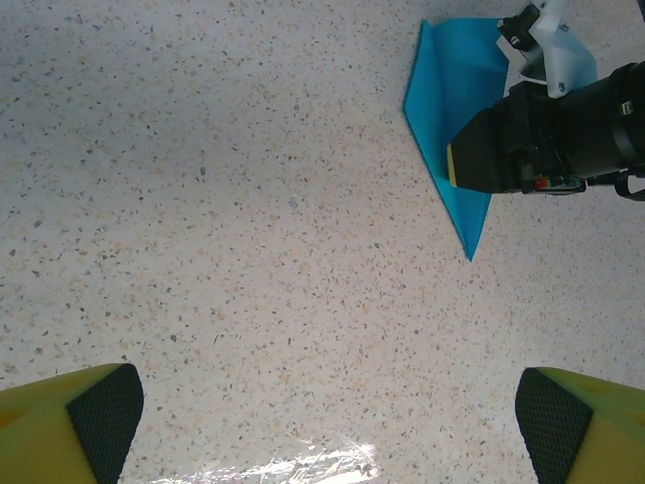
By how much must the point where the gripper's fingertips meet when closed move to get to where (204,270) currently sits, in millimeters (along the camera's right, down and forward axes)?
(-75, -16, 152)

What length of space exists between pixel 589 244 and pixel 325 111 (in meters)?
0.317

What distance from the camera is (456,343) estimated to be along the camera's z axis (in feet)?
1.048

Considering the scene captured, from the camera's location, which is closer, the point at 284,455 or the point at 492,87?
the point at 284,455

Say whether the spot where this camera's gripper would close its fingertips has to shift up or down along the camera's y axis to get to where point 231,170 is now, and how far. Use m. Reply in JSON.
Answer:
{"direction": "up", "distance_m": 0.081}

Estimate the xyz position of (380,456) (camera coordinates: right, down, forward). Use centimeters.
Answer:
(4.2, 15.4, 27.9)

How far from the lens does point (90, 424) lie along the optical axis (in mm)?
75

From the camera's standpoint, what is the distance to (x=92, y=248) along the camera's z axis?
221 mm

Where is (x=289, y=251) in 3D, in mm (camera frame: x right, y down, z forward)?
(-22, 7, 270)

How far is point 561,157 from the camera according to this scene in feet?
0.807

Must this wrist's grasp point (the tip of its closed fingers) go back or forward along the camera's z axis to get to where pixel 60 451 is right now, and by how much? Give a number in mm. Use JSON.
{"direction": "back", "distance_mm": 26}

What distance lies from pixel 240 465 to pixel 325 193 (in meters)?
0.187

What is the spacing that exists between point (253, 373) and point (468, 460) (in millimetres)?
193

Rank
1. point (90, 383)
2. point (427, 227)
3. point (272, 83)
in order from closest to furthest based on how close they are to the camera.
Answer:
point (90, 383) → point (272, 83) → point (427, 227)

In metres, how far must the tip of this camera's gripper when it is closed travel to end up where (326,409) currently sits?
0.191

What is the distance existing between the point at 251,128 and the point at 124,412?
217mm

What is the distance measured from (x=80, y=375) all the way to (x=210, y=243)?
170mm

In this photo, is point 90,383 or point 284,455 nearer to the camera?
point 90,383

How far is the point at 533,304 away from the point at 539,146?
0.591 feet

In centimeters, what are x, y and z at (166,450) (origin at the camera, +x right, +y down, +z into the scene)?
(-9.0, 12.0, 22.4)

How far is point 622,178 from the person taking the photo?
0.882ft

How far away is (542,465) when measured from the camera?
83 millimetres

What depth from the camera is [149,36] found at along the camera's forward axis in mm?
249

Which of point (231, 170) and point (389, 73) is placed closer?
point (231, 170)

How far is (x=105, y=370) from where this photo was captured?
0.274 feet

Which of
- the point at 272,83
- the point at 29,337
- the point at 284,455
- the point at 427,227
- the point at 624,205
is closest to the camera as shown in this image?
the point at 29,337

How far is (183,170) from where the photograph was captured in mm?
248
